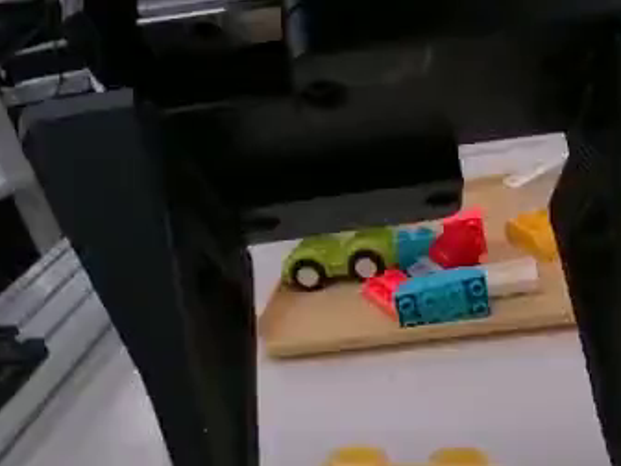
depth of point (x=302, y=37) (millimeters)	116
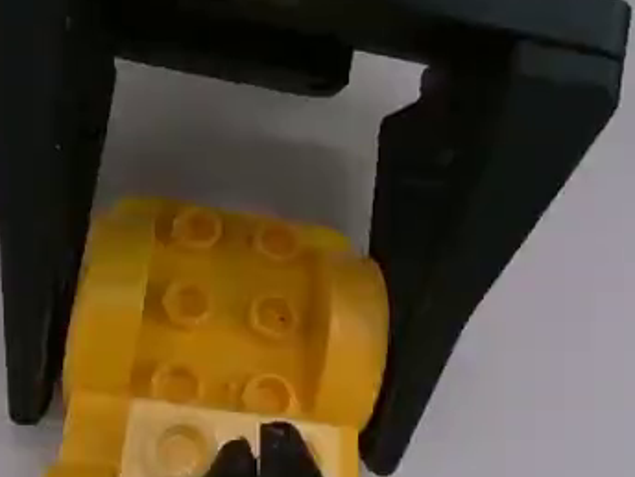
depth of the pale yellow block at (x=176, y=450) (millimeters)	104
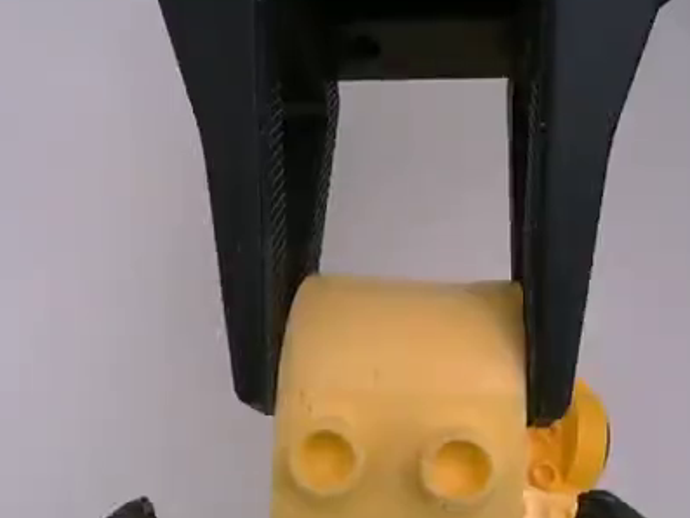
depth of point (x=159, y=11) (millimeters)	343
